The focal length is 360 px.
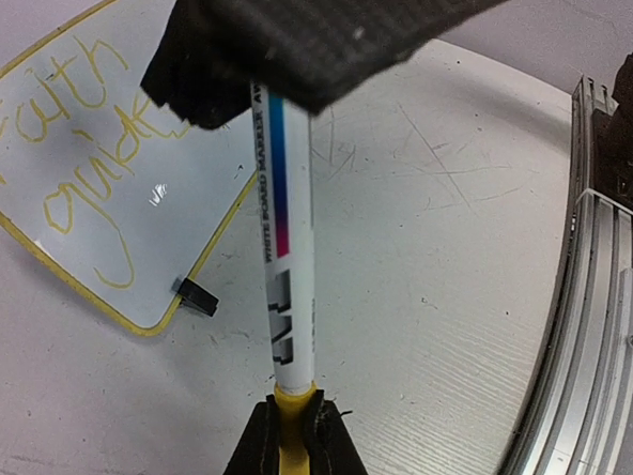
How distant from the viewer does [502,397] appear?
24.0 cm

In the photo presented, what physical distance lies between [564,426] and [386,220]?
24.0 cm

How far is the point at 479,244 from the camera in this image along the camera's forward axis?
0.32m

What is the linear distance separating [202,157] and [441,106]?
318 millimetres

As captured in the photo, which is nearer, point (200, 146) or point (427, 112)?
point (200, 146)

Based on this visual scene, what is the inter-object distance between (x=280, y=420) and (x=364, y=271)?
22.5 cm

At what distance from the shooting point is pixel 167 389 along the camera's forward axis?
0.803 feet

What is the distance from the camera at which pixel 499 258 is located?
310mm

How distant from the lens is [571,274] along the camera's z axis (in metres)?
0.29

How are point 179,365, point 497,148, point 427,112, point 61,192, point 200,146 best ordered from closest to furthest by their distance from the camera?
point 61,192
point 179,365
point 200,146
point 497,148
point 427,112

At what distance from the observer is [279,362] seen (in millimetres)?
81

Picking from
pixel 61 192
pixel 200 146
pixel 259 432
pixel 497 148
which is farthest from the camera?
pixel 497 148

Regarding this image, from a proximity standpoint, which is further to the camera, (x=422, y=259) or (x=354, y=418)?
(x=422, y=259)

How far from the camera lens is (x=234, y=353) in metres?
0.26

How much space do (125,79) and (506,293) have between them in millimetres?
359

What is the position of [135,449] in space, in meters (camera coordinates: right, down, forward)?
(-0.132, 0.159, 0.216)

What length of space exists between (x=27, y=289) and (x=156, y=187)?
202 mm

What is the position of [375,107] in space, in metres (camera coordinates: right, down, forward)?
(0.075, -0.162, 0.433)

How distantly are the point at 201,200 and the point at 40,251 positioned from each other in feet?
0.44

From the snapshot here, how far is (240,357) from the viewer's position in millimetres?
262

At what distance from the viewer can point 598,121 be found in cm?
41.6

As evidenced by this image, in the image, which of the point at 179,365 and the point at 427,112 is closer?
the point at 179,365

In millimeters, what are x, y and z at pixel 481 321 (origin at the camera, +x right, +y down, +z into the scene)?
(137, 70, 277)
